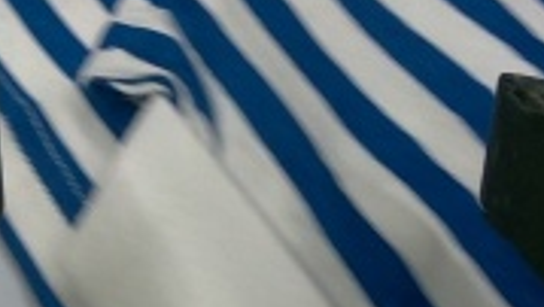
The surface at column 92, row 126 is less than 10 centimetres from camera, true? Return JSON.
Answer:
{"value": false}
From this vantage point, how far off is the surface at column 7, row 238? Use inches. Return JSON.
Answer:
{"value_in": 5.4}
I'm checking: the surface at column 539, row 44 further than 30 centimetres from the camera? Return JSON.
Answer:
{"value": false}
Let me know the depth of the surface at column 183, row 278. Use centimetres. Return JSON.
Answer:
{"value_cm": 11.7}
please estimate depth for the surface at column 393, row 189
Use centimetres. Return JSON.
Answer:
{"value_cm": 13.1}
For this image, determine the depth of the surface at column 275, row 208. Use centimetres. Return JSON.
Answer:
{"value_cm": 13.0}
